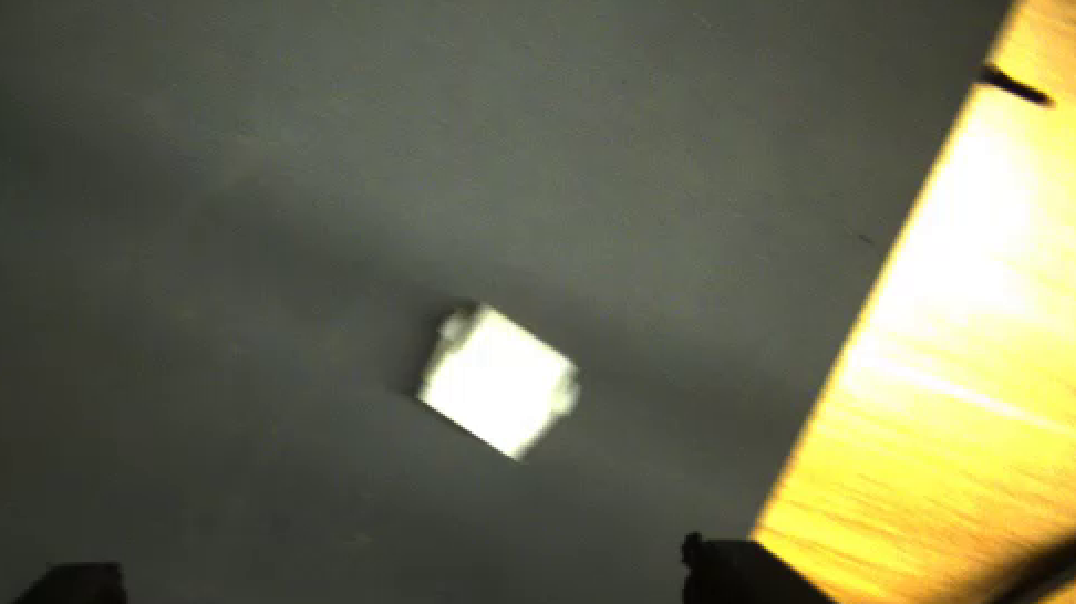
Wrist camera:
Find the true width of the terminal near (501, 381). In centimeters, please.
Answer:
About 2.8cm.
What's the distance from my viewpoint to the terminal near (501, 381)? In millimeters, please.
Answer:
About 252mm.
